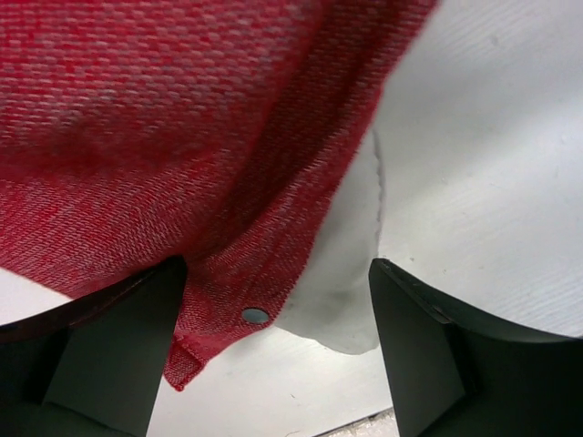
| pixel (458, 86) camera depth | 23.1 centimeters |
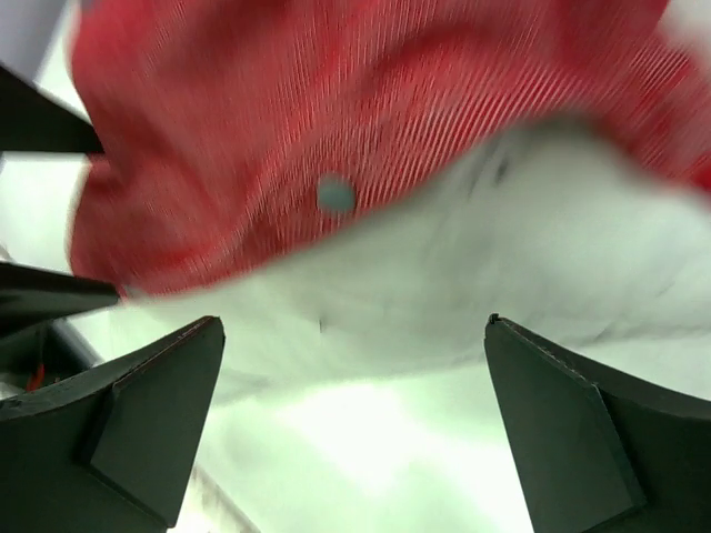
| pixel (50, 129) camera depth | 20.1 centimeters |
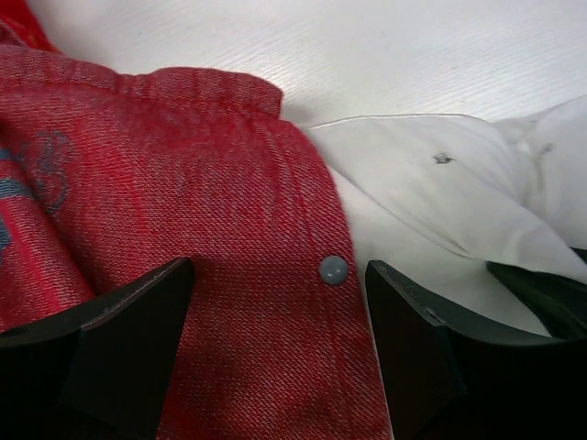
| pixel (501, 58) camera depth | 25.5 centimeters |
